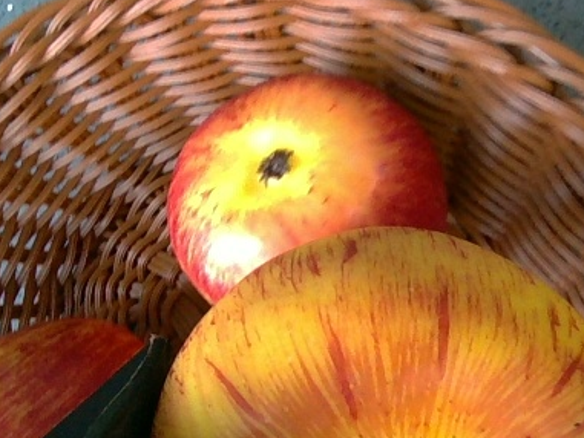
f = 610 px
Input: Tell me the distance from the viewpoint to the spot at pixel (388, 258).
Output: 7.7 cm
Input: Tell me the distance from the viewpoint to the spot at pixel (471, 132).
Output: 17.1 cm
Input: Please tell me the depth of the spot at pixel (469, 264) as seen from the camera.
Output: 7.7 cm
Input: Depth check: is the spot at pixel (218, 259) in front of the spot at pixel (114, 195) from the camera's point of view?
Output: yep
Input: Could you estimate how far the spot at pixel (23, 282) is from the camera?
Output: 21.0 cm
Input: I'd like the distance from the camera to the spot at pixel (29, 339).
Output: 15.9 cm
